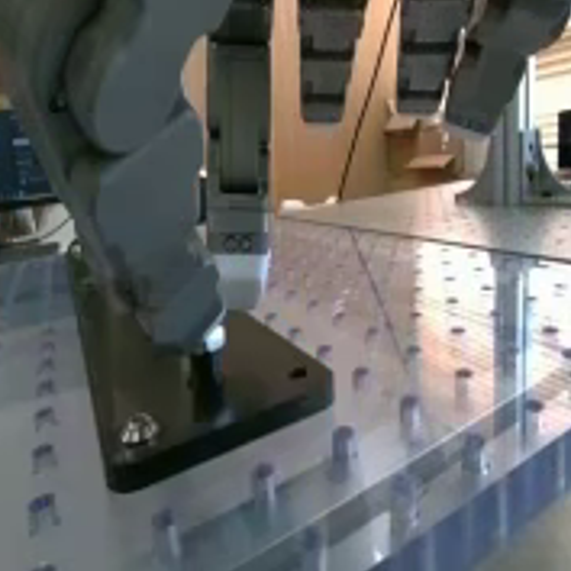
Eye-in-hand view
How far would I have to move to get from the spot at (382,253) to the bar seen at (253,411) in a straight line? About 213 mm.
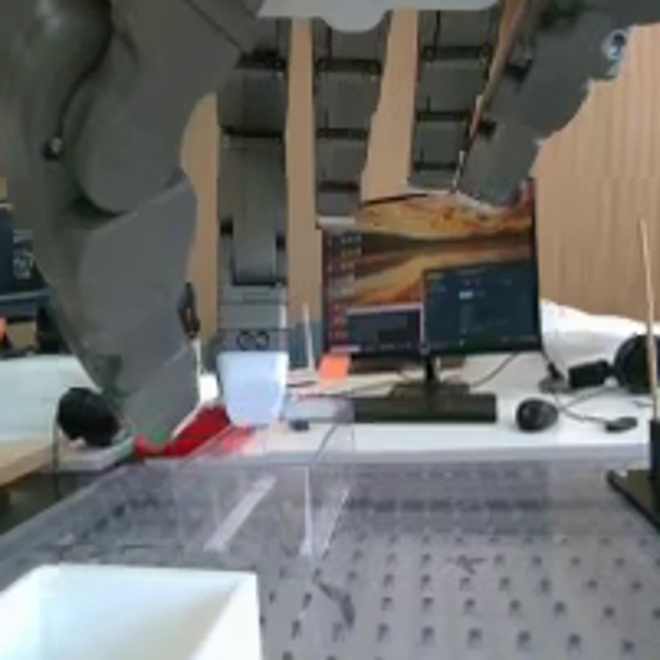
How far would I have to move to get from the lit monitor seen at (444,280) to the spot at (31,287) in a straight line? About 1376 mm.
